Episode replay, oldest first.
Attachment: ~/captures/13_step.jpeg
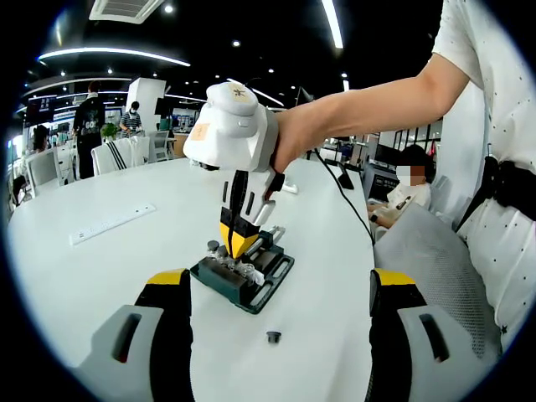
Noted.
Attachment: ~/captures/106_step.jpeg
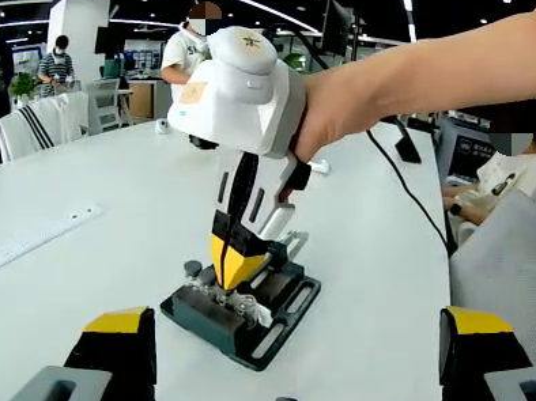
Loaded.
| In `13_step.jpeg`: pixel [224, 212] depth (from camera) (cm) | 21 |
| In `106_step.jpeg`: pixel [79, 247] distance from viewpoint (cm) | 36 |
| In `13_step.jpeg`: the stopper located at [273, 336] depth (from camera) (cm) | 16 |
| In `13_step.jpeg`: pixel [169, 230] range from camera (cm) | 34 |
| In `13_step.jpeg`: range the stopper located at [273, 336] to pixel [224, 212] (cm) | 17 |
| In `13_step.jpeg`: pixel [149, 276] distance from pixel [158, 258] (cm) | 5 |
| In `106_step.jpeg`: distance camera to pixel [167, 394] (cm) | 20 |
